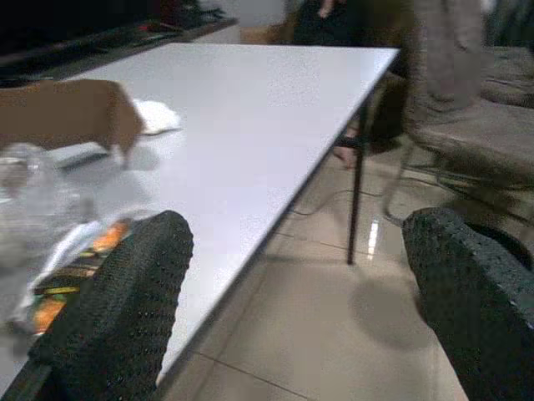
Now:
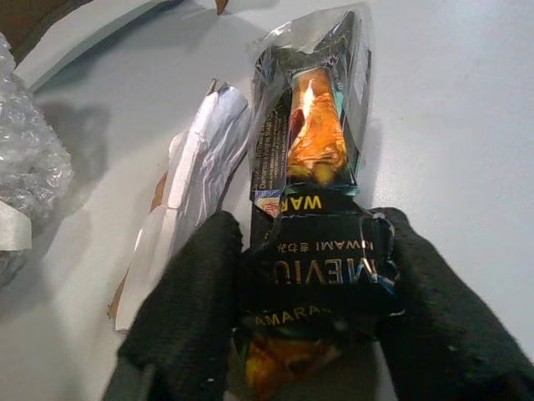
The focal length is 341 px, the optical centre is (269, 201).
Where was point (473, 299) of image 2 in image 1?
on the gripper
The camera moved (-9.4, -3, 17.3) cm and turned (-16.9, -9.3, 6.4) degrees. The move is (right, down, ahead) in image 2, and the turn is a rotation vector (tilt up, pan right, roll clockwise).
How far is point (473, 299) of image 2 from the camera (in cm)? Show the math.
Match in image 1: it moves with the camera, so can't triangulate
Estimated depth ≈ 6.4 cm
